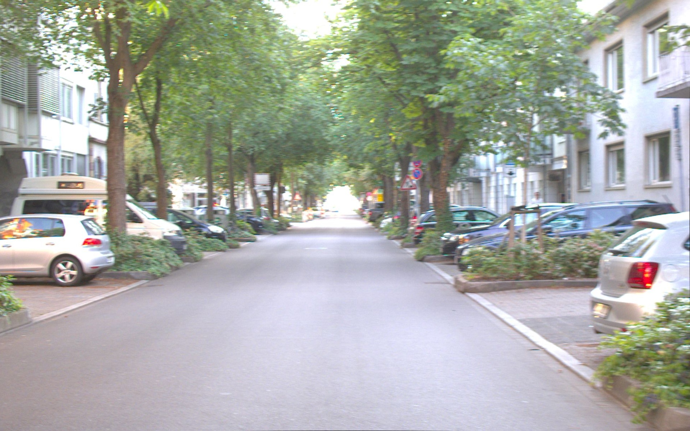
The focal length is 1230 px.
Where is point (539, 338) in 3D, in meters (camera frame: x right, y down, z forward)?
(2.31, 1.48, 14.41)

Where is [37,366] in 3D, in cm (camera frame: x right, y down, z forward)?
(-306, 155, 1235)

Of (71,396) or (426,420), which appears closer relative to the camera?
(426,420)

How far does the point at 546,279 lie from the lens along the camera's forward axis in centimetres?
2199

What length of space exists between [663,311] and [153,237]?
21184mm

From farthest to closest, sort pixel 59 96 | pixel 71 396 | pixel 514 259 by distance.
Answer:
pixel 59 96, pixel 514 259, pixel 71 396

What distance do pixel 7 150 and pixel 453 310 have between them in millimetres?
24280

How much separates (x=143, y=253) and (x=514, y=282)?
1017 centimetres

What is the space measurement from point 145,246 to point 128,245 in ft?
3.43

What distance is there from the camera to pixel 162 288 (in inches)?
984

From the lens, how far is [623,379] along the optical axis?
9829mm

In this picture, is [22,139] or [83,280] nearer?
[83,280]

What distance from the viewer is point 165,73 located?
34.8 m

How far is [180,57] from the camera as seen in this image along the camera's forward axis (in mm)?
33147

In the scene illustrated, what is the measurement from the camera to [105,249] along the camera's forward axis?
2542 cm

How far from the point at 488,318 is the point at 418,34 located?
66.3ft

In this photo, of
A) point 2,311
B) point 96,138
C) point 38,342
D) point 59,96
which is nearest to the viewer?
point 38,342

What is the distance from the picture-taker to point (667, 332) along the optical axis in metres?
9.01

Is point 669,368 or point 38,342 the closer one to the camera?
point 669,368

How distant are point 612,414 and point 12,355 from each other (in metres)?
7.02

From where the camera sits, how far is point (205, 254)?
36.1 metres

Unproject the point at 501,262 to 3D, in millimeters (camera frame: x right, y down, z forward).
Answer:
(2873, 922, 22216)

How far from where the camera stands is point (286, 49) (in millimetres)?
40107
